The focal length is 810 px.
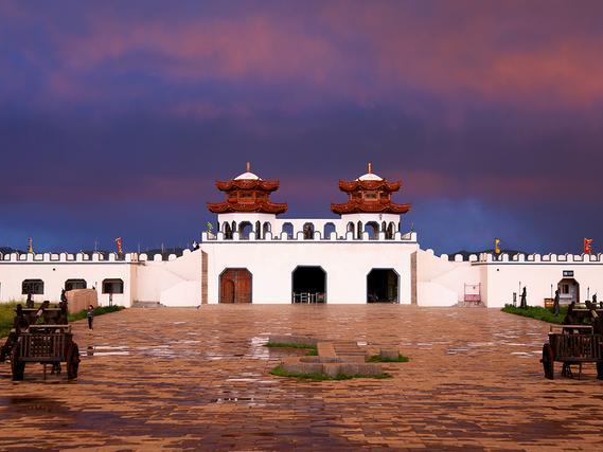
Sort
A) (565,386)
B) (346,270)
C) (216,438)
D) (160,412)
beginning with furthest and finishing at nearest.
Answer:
1. (346,270)
2. (565,386)
3. (160,412)
4. (216,438)

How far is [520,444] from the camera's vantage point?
8809mm

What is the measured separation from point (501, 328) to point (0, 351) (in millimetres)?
18144

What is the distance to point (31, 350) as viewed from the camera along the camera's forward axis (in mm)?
14275

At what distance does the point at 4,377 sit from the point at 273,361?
18.4 feet

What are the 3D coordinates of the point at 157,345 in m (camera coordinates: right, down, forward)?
(-3.84, 3.19, 21.75)

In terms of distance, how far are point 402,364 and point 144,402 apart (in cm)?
676

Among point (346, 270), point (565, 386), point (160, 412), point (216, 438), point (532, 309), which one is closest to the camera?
point (216, 438)

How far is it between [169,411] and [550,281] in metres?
43.9

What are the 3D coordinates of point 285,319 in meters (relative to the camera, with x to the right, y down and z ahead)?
(-0.66, 3.89, 33.95)

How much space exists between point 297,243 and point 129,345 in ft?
100.0

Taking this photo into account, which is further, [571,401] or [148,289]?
[148,289]

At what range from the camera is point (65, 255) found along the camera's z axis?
51824 millimetres

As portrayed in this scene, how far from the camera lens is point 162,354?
1929 centimetres

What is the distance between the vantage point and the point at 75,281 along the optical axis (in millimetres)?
51908

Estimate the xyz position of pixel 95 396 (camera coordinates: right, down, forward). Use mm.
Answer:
(-3093, 2567, 12298)

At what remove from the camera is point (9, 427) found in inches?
385

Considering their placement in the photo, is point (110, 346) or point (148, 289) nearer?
point (110, 346)

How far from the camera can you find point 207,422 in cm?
1012

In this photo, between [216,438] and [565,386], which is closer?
[216,438]

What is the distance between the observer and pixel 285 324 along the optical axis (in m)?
30.5

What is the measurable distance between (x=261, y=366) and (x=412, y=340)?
8.09 metres

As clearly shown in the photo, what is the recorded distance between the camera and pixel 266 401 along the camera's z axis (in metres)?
11.8
